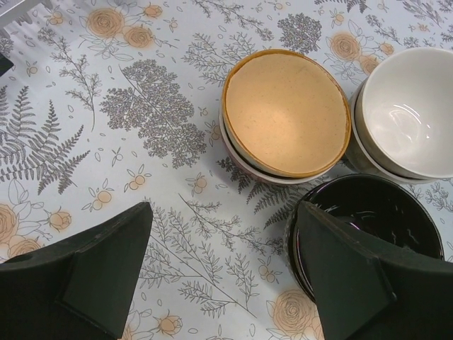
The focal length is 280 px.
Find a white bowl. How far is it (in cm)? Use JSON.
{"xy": [410, 106], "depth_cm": 27.4}
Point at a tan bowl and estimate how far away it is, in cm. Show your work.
Location: (287, 113)
Edge pixels: (285, 50), (285, 183)
Size in pixels = 183 - 50 = 133 px
Actual size ≈ 11.4 cm
Distance from the camera = focal length * actual size / size in pixels = 280 * 11.4 / 133 = 24.0 cm
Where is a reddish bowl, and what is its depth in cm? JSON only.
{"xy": [239, 157], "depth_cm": 22.6}
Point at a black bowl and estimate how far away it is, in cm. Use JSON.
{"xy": [368, 219], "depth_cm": 24.6}
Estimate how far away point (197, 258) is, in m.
0.264
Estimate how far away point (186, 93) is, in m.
0.302
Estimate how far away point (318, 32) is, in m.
0.345
